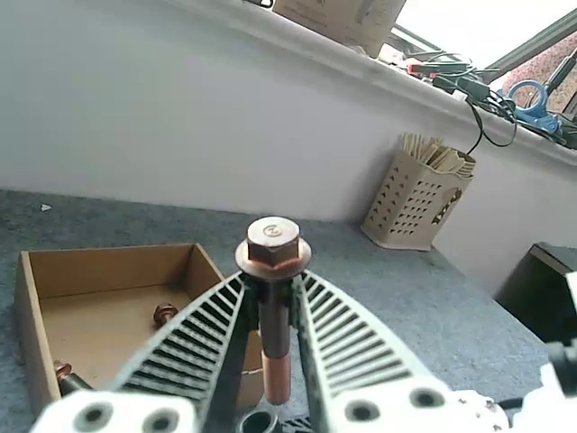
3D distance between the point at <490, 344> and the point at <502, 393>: 3.8 inches
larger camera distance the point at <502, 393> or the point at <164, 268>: the point at <502, 393>
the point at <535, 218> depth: 36.5 inches
